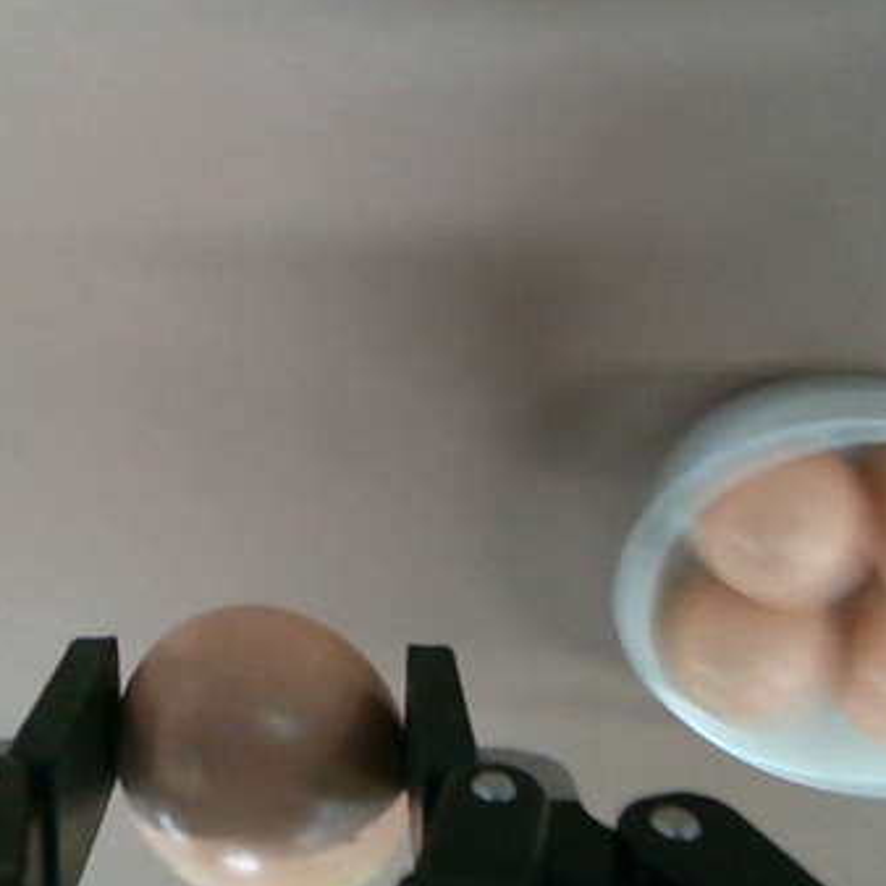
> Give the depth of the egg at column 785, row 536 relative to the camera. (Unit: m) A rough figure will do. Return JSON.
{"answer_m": 0.25}
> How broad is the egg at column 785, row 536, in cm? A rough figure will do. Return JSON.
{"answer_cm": 4}
